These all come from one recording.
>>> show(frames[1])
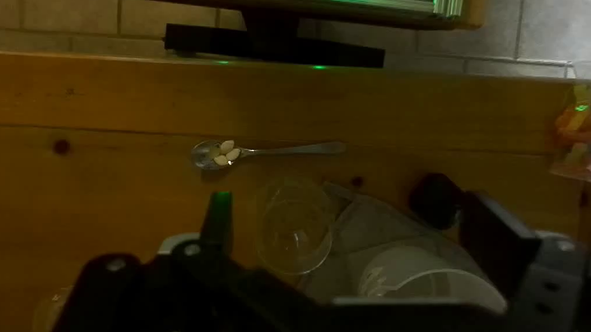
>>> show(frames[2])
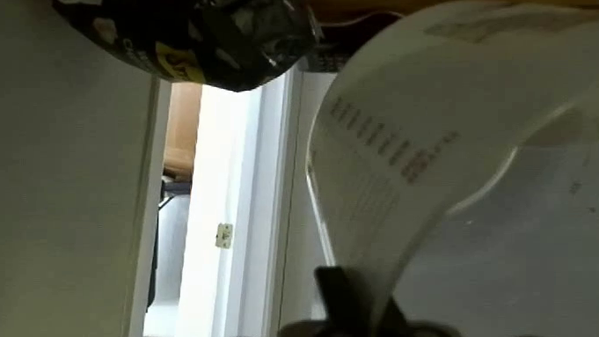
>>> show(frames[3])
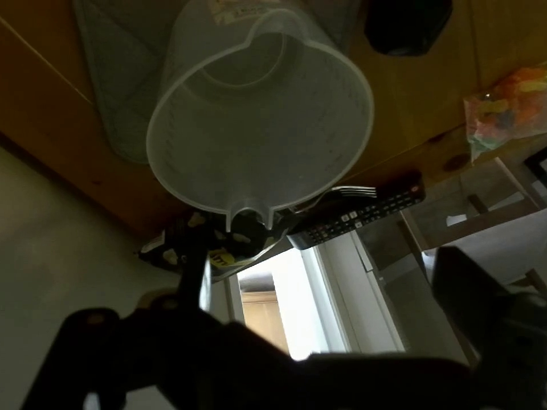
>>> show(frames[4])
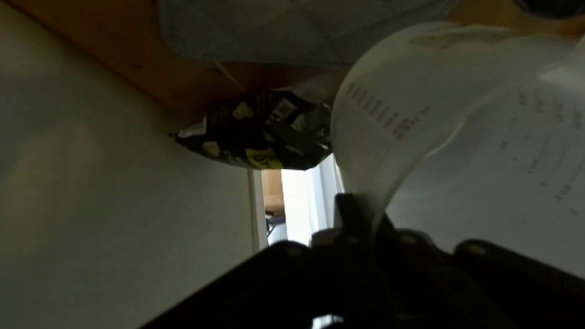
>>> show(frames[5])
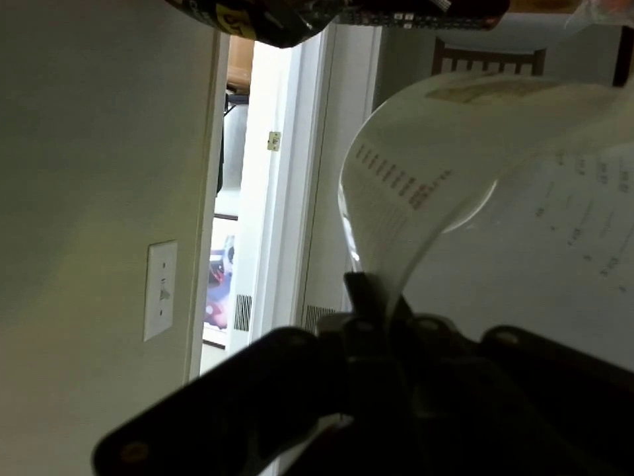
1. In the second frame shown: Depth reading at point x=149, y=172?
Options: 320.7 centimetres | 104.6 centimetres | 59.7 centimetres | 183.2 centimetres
59.7 centimetres
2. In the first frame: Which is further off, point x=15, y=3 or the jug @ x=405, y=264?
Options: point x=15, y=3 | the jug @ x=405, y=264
point x=15, y=3
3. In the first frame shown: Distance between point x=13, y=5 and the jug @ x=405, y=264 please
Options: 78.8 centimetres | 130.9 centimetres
130.9 centimetres
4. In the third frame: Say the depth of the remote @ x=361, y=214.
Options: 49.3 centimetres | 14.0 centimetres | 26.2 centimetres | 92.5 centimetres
49.3 centimetres
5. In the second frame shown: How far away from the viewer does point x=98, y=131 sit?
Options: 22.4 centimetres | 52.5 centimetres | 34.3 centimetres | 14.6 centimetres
52.5 centimetres
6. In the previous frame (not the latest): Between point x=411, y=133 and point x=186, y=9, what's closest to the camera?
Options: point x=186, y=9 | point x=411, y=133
point x=411, y=133
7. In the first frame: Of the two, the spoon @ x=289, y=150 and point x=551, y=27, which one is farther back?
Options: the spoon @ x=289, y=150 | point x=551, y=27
point x=551, y=27
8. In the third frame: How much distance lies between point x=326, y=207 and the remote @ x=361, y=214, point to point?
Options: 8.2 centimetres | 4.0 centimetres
4.0 centimetres
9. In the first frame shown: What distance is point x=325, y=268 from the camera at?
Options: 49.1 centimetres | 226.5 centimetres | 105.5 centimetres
49.1 centimetres
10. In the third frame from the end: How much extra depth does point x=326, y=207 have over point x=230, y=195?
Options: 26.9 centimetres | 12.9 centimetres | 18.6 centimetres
18.6 centimetres
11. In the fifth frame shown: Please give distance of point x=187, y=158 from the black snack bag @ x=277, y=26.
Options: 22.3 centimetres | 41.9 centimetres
22.3 centimetres
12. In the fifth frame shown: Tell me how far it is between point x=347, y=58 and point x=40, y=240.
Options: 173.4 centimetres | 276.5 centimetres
173.4 centimetres
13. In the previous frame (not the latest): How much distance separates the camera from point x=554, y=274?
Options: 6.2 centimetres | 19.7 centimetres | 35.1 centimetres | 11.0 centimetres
11.0 centimetres
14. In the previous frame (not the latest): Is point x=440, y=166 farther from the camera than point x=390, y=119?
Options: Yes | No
Yes
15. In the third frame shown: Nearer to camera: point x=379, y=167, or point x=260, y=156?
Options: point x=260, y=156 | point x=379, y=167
point x=260, y=156
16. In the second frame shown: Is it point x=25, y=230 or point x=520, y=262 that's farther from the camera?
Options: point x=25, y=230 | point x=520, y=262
point x=25, y=230
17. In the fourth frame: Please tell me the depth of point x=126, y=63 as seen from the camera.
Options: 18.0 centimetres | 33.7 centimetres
33.7 centimetres
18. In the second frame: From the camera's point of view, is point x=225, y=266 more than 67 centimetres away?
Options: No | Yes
Yes
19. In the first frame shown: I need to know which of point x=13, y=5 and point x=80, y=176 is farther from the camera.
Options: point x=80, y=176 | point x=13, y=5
point x=13, y=5
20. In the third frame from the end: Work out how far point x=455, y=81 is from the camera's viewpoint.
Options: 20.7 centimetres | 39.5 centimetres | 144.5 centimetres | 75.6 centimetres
39.5 centimetres
